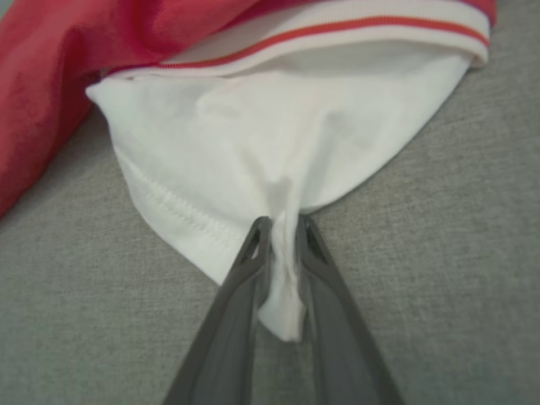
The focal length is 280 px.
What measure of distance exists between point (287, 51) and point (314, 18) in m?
0.02

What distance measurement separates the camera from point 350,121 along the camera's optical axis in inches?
3.83

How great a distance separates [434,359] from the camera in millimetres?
71

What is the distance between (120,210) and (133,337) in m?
0.05

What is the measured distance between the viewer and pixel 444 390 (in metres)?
0.07

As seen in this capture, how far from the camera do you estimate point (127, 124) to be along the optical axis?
105 millimetres

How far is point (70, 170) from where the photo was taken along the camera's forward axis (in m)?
0.15

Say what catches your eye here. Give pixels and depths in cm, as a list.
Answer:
- white sleeve (279,130): 10.6 cm

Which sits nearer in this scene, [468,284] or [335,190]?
[468,284]

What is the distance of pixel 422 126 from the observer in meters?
0.09

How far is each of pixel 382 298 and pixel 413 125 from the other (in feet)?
0.19

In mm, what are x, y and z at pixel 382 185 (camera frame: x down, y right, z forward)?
(-5, 35, 87)

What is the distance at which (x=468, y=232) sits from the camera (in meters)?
0.08

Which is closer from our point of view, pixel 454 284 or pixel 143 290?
pixel 454 284

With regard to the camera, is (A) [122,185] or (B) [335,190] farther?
(A) [122,185]

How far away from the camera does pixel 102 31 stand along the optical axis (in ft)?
0.33

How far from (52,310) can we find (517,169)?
7.23 inches

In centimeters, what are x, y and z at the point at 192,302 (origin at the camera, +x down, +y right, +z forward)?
(3.5, -2.8, 9.9)
